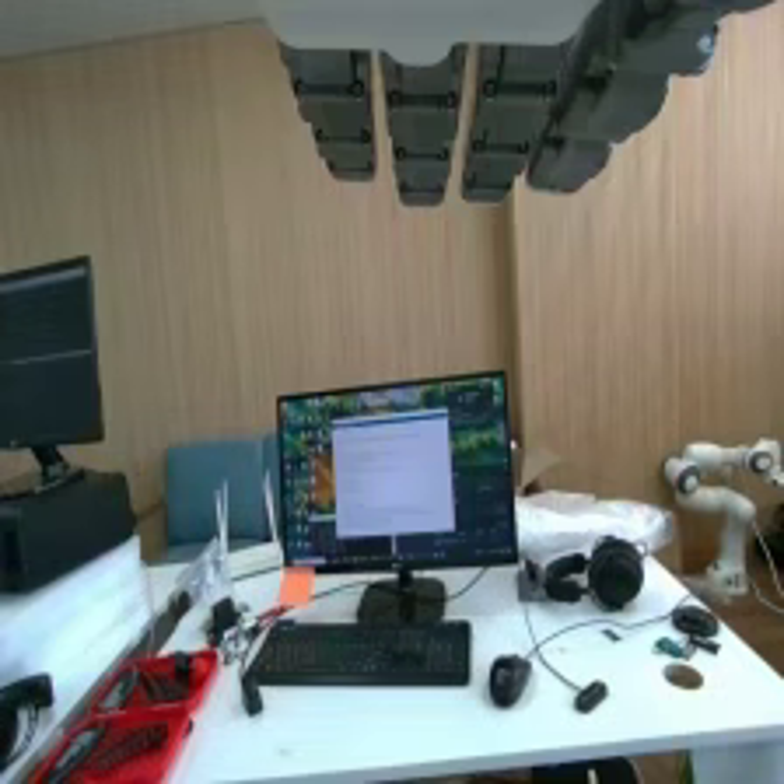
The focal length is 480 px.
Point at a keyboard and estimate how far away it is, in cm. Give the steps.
Location: (292, 656)
Endpoints: (260, 652), (467, 652)
Apparent span = 467 - 260 = 207 px
Physical span ≈ 42.4 cm
Depth = focal length · physical span / apparent span = 480 · 42.4 / 207 = 98.3 cm
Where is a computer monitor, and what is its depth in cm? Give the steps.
Location: (404, 477)
Endpoints: (281, 509), (511, 491)
Apparent span = √((511 - 281)² + (509 - 491)²) = 231 px
Physical span ≈ 53.2 cm
Depth = focal length · physical span / apparent span = 480 · 53.2 / 231 = 110.5 cm
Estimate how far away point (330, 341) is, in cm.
269.7
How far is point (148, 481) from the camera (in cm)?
271.3
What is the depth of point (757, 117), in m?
2.558
